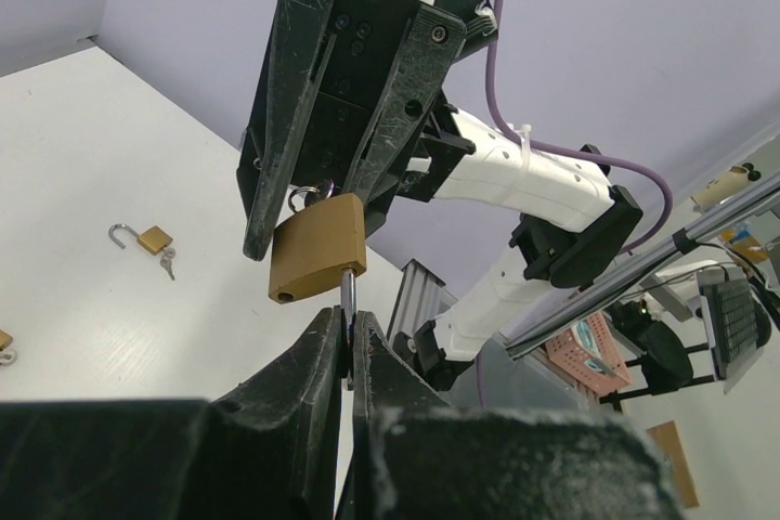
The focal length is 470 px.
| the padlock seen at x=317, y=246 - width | 35 mm |
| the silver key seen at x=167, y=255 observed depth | 650 mm |
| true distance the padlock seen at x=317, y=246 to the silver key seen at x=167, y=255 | 558 mm |
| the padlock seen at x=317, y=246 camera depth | 157 mm |
